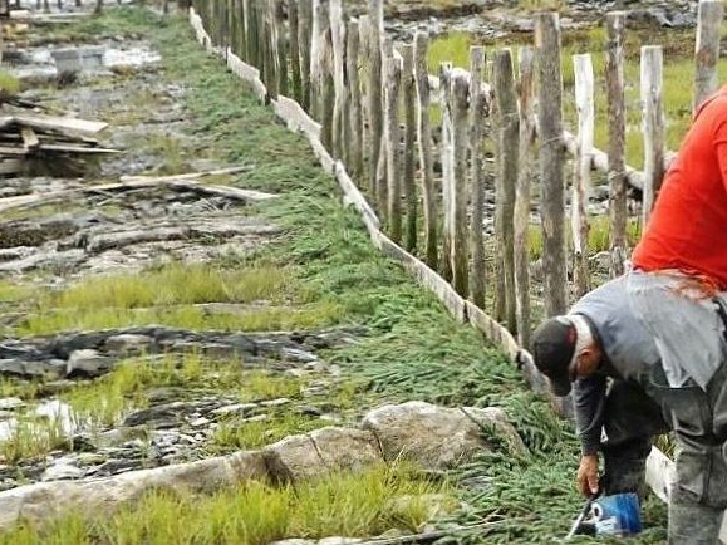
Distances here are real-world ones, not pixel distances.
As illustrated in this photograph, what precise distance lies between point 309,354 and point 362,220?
571cm

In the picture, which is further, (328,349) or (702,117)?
(328,349)

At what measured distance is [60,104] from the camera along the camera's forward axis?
35.1m

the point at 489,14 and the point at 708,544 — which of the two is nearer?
the point at 708,544

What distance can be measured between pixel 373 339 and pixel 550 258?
2729 millimetres

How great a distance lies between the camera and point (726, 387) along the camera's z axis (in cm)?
781

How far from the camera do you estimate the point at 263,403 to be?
483 inches

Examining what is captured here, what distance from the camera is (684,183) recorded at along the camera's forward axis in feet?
25.5

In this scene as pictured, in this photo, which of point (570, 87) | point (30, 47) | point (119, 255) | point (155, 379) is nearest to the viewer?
point (155, 379)

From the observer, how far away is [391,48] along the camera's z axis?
18452 mm

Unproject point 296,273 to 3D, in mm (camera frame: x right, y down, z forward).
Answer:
(-413, 4, 17288)

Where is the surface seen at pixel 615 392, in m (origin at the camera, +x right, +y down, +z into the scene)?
(0.80, 0.38, 8.77)

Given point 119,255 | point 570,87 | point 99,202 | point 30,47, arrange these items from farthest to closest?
point 30,47
point 570,87
point 99,202
point 119,255

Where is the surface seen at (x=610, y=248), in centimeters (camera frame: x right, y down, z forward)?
(91, -9, 1022)

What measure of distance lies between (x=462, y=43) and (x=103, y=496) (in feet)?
104

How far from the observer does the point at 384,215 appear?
18765 millimetres

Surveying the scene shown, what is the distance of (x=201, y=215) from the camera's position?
22.1 m

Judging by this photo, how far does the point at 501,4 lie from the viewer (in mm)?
57750

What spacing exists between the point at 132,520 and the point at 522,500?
1381 mm

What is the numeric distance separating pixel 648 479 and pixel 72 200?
14.6m

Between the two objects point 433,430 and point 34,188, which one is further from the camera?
point 34,188

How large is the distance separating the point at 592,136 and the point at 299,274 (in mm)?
6207

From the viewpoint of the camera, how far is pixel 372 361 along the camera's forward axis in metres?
13.3
